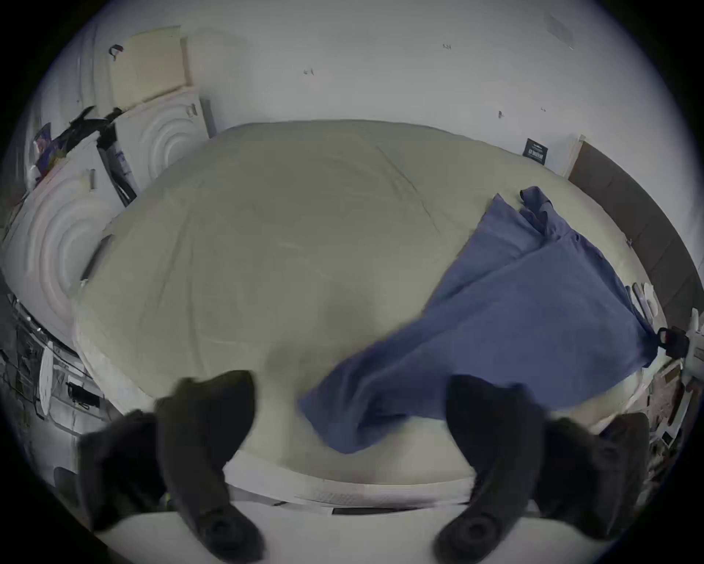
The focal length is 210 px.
Prompt: How far back from the lens is the blurred shirt located at 533,313?
A: 0.283 m
B: 0.124 m
C: 0.188 m
Response: C

Prompt: closest to cam between pixel 268,458 and pixel 509,191?
A: pixel 268,458
B: pixel 509,191
Response: A

Prompt: Say the depth of pixel 399,229.
A: 0.493 m
B: 0.265 m
C: 0.919 m
D: 0.142 m
Response: B

Prompt: Estimate how far from the lens pixel 483,180 is.
A: 0.397 m
B: 0.706 m
Response: A

Prompt: Which of these is closer to the viewer: pixel 248,177 or pixel 378,357?
A: pixel 378,357
B: pixel 248,177
Response: A

Prompt: Tell me if pixel 185,372 is nearer to the camera than 0.1 m.
A: Yes
B: No
Response: B

